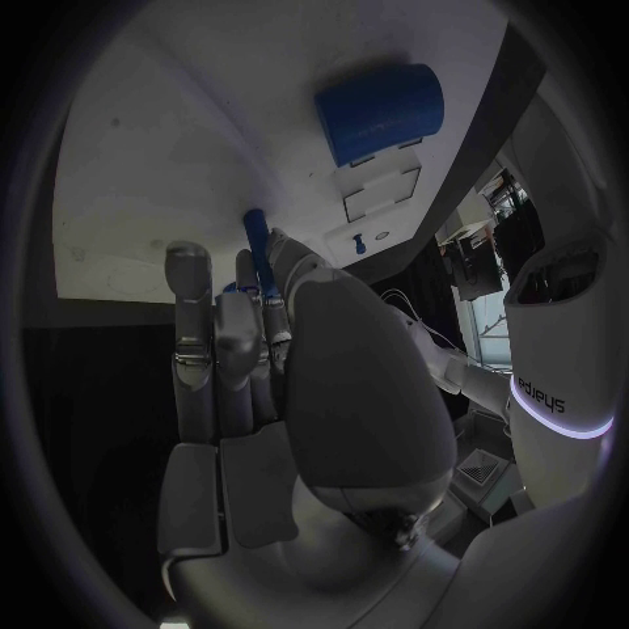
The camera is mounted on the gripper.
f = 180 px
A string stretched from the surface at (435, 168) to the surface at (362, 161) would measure 4 inches.
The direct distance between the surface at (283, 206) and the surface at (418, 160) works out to 4 inches.
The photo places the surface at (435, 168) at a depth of 5 inches.
